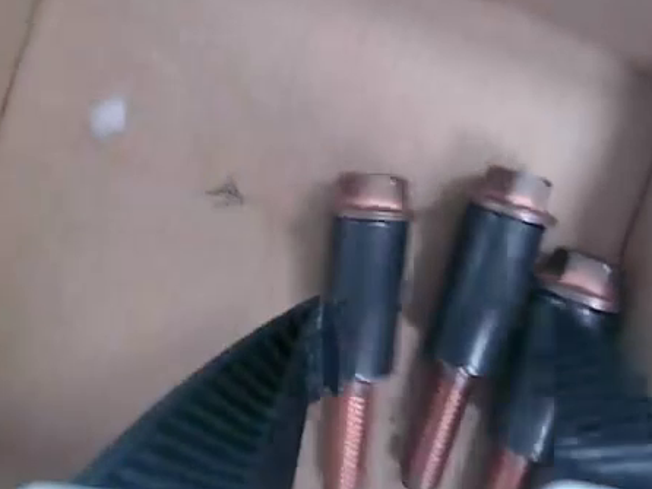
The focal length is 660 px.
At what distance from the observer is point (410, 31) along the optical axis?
0.14 m

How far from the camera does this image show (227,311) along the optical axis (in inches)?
5.96

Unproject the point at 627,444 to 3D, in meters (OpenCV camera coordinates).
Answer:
(0.041, 0.027, 0.089)

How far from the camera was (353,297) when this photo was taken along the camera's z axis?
135 mm

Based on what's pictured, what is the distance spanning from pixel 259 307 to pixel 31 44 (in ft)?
0.26

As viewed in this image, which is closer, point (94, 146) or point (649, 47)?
point (649, 47)

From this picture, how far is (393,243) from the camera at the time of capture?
0.444ft

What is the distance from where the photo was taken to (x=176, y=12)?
149mm

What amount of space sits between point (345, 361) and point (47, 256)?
0.07m

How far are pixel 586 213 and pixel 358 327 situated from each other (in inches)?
2.18

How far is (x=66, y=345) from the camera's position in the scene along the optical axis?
16.0cm

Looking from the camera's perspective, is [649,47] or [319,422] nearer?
[649,47]

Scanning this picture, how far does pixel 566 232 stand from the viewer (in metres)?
0.14

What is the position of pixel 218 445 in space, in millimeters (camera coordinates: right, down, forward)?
(-14, 27, 93)

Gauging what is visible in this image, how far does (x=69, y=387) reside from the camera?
0.16 metres

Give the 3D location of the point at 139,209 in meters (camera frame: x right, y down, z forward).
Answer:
(-0.041, -0.008, 0.150)

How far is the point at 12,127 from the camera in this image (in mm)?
157

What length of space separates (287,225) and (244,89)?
31mm

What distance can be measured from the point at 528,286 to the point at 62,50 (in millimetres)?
116

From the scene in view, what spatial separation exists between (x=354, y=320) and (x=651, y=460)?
0.06 metres
